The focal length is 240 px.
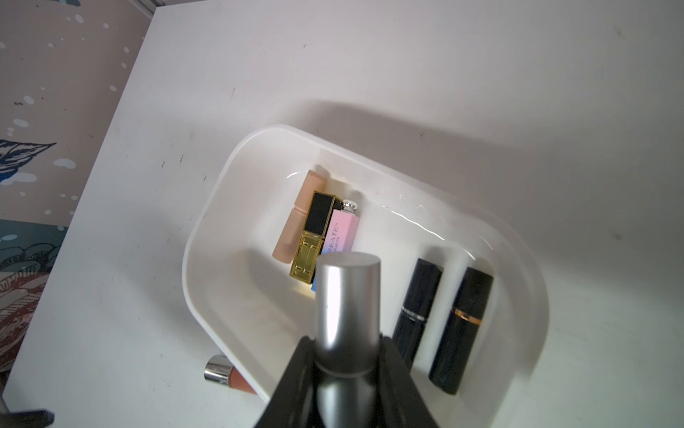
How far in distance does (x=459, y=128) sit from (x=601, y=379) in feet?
0.61

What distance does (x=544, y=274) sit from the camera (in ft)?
0.55

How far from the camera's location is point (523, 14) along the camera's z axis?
0.21 m

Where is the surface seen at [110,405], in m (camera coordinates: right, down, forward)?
(-0.291, 0.226, 0.301)

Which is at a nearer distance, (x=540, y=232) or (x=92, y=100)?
(x=540, y=232)

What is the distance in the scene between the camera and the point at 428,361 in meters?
0.18

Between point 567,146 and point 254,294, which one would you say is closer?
point 567,146

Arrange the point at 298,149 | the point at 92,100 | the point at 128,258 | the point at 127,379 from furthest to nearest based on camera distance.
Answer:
1. the point at 92,100
2. the point at 128,258
3. the point at 127,379
4. the point at 298,149

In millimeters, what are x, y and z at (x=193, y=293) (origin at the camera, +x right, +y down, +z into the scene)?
(-122, 62, 197)

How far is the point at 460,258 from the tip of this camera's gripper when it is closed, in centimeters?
13.1

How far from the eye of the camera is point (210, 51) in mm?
365

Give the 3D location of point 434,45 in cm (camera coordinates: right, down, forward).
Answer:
(8.9, -15.0, 23.2)

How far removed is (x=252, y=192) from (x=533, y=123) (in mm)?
248

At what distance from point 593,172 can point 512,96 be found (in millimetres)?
78

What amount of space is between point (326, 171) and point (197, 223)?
0.12 m

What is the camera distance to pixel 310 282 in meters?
0.21

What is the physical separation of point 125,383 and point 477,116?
0.48 m

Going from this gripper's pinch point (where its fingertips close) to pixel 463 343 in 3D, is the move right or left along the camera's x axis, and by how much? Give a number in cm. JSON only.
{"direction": "right", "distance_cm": 8.2}

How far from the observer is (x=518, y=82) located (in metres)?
0.20

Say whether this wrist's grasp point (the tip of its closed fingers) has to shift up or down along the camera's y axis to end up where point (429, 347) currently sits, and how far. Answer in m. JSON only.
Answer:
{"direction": "down", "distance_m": 0.047}

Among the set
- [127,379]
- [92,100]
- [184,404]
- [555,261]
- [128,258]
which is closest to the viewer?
[555,261]

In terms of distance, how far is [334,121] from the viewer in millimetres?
257

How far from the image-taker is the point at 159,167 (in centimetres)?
35.6

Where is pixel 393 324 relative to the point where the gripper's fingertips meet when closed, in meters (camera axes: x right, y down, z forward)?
(0.042, 0.035, 0.101)

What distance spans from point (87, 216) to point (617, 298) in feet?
2.17

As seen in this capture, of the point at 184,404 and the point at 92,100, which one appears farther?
the point at 92,100

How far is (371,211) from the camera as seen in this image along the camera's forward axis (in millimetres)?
220
